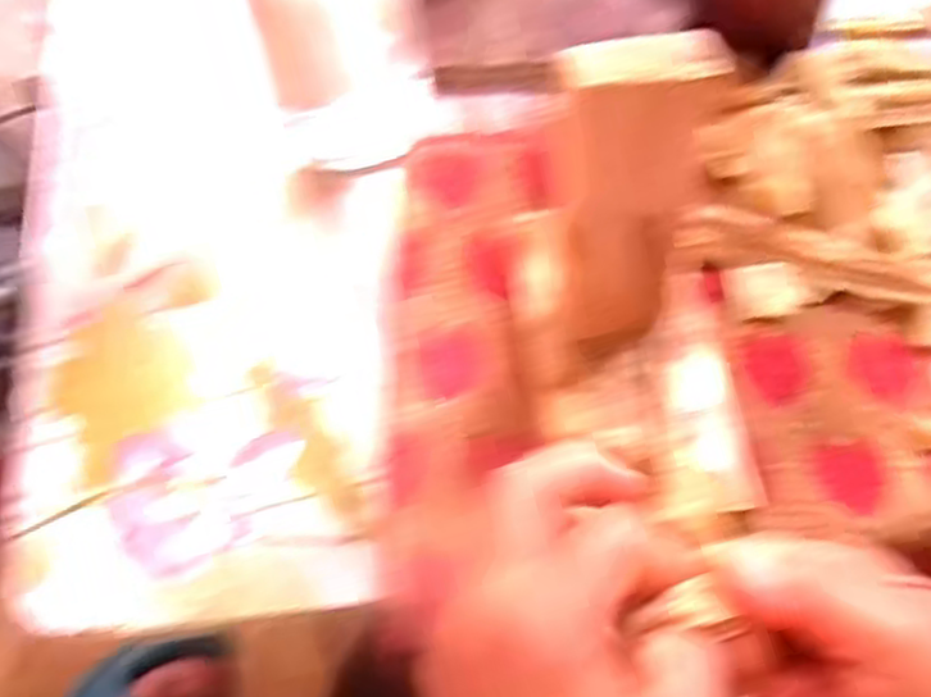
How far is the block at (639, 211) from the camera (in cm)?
32.4
